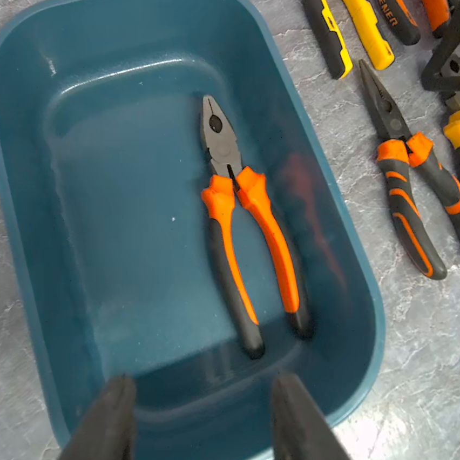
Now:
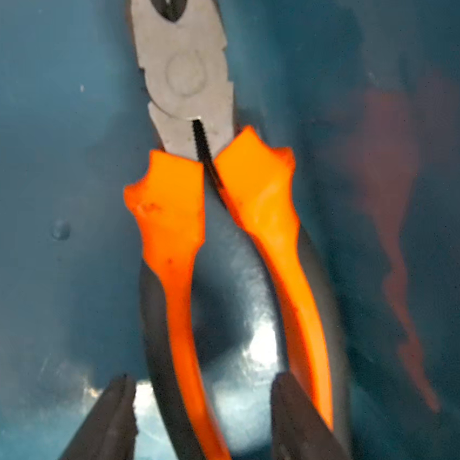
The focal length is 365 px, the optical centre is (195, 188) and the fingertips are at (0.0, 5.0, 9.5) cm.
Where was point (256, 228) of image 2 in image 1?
[253, 200]
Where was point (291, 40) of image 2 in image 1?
[259, 135]
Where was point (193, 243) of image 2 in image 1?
[230, 208]
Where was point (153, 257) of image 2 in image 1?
[215, 213]
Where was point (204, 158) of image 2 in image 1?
[232, 177]
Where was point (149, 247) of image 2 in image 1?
[213, 209]
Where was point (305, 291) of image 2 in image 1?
[275, 226]
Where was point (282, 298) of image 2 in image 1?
[266, 230]
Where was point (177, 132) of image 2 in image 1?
[221, 168]
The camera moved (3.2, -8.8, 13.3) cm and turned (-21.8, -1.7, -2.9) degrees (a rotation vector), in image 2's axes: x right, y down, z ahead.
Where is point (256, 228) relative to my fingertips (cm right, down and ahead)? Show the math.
Match in image 1: (253, 200)
Lens distortion: small
Without the rotation = (253, 200) rotated by (21.8, 1.7, 2.9) degrees = (271, 59)
Disparity in y = 59 − 228 = -169 px
Pixels from centre = 59 − 188 = -129 px
Depth = (focal length × move down − pixels from centre × move ahead) ÷ disparity = (365 × (-8.8) − (-129) × 13.3) ÷ (-169) = (-3212 − (-1715.7)) ÷ (-169) = -1496.3 ÷ (-169) = 8.9 cm
Right of the camera = (x − centre x) × depth ÷ focal length = (256 − 195) × 8.9 ÷ 365 = 1.5 cm
Down from the camera = (y − centre y) × depth ÷ focal length = (228 − 188) × 8.9 ÷ 365 = 1.0 cm
Offset = (right, down, depth) − fingertips = (1.5, 1.0, 8.9) − (0.0, 5.0, 9.5) = (1.5, -4.0, -0.6) cm
Between the fingers? no
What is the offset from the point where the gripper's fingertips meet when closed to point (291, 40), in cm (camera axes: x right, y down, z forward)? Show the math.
Match in image 1: (259, 135)
Lens distortion: small, but non-square pixels can throw off triangulation
Depth ≈ 9.2 cm
Right of the camera ≈ 2.4 cm
Down from the camera ≈ -3.5 cm
Offset = (right, down, depth) − fingertips = (2.4, -3.5, 9.2) − (0.0, 5.0, 9.5) = (2.4, -8.5, -0.3) cm
Between the fingers? no
